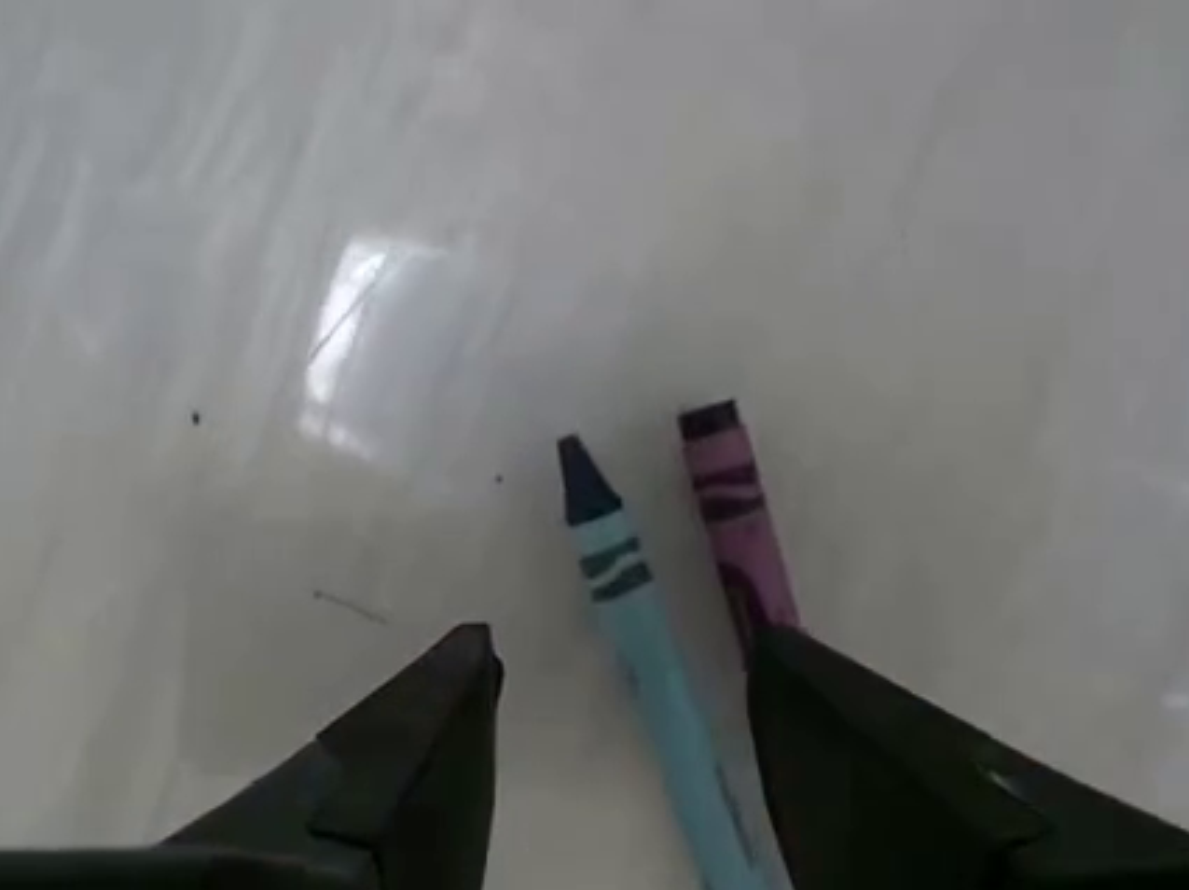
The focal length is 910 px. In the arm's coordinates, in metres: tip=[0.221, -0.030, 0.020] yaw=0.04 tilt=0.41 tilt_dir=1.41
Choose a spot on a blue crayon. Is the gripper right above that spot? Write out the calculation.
Blue crayon: at (670, 703)
Spot straight below the gripper: (615, 664)
Gap right in the picture ≈ 0.008 m
Gap up in the picture ≈ -0.005 m
Picture right, in the arm's axes = (cos(yaw), sin(yaw)) = (cos(0.04), sin(0.04)) = (0.999, 0.040)
Picture up, in the arm's axes = (-sin(yaw), cos(yaw)) = (-0.040, 0.999)
Move = gap right × picture right + gap up × picture up = 0.008 × (0.999, 0.040) + (-0.005) × (-0.040, 0.999) = (0.008, -0.005) m
Target = tip + move = (0.221, -0.030) + (0.008, -0.005) = (0.229, -0.035) m
Distance to move = √(0.008² + (-0.005)²) = 0.009 m
Lined up (within 0.02 m)? 0.009 < 0.02, so yes
